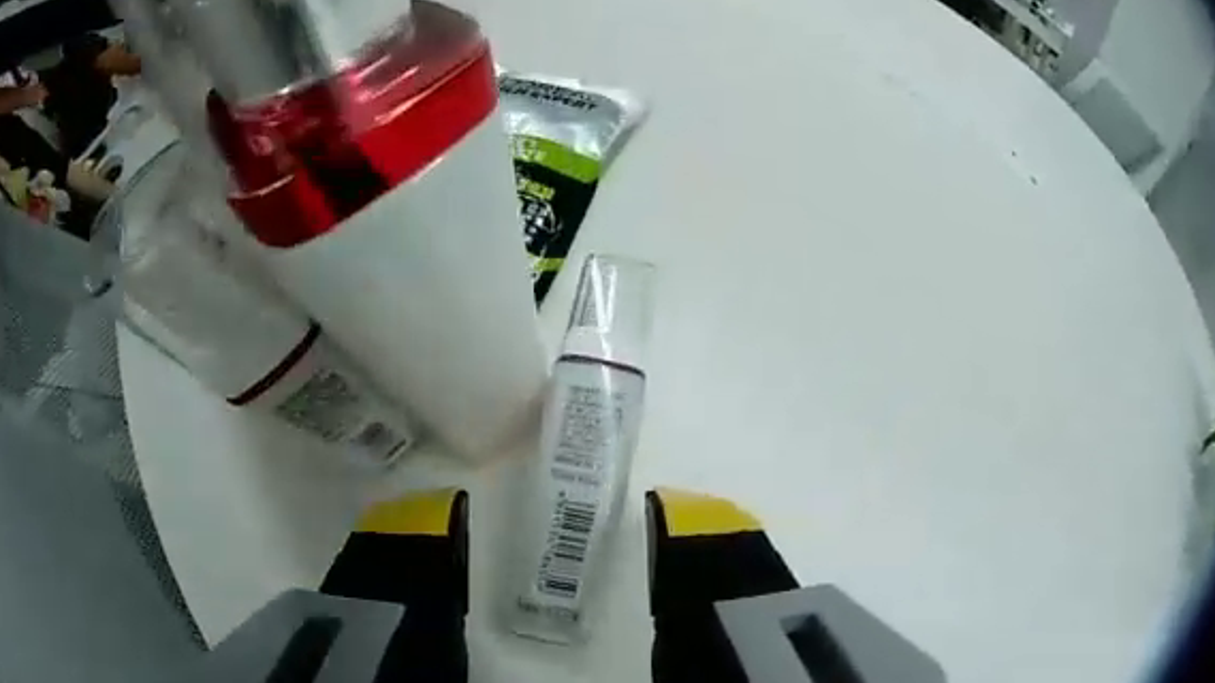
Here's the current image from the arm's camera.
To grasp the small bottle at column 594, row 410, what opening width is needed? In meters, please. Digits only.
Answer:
0.025
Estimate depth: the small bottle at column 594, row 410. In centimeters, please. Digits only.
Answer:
12.2
